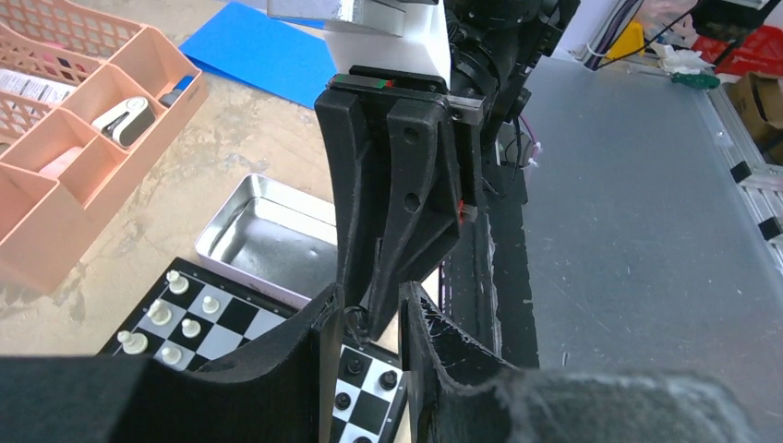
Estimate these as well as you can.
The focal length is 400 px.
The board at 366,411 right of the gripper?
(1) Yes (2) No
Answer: (2)
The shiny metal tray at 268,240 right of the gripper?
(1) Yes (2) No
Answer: (2)
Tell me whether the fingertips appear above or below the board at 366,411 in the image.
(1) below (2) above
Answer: (2)
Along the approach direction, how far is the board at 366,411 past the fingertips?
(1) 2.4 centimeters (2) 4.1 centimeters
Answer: (2)
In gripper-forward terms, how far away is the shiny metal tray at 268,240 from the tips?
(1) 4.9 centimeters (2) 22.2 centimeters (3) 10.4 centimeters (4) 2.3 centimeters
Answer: (2)
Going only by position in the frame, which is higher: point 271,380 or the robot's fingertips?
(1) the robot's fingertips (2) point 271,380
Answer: (1)
